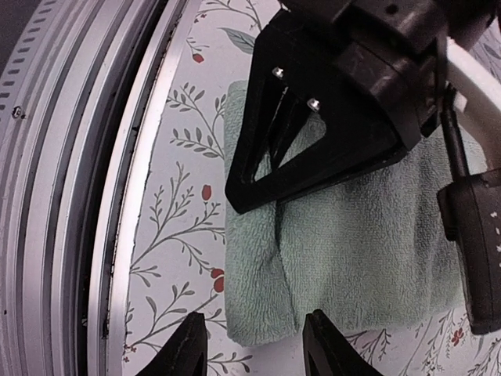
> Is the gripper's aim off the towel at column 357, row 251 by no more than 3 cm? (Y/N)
N
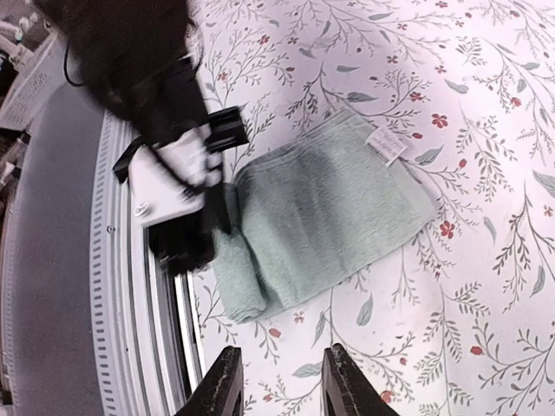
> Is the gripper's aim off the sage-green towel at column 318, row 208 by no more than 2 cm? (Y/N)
N
